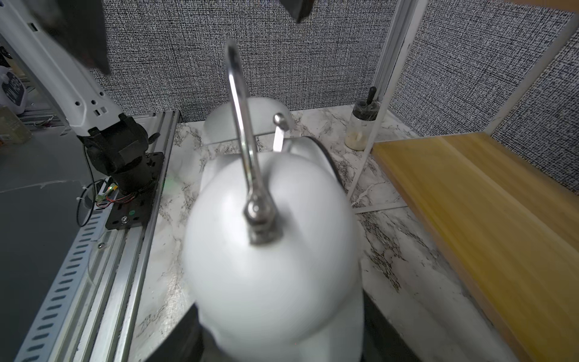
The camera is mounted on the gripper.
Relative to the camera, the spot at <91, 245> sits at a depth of 0.360 meters.
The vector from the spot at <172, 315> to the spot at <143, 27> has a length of 0.639 meters.
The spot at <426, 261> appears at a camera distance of 0.358 meters.
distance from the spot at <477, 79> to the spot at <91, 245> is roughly 0.892 meters
